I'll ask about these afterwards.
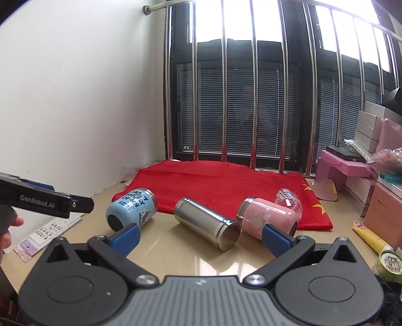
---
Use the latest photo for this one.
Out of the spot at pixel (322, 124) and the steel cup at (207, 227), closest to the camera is the steel cup at (207, 227).
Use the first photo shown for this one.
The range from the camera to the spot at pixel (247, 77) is 30 inches.
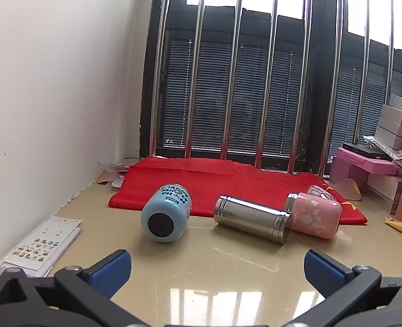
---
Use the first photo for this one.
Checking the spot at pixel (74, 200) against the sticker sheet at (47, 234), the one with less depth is the spot at pixel (74, 200).
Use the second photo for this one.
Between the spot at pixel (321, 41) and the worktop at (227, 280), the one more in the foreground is the worktop at (227, 280).
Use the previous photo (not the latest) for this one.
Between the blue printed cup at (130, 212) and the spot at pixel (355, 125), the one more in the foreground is the blue printed cup at (130, 212).
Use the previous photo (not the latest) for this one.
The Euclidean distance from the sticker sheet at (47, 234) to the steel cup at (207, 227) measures 16 inches.
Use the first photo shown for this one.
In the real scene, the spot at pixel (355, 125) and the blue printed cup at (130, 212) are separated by 39 inches, point to point.
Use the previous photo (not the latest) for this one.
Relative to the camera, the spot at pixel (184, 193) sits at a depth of 23 inches.
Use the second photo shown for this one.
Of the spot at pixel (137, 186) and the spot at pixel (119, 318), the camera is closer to the spot at pixel (119, 318).
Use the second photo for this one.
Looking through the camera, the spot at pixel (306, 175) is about 39 inches away.
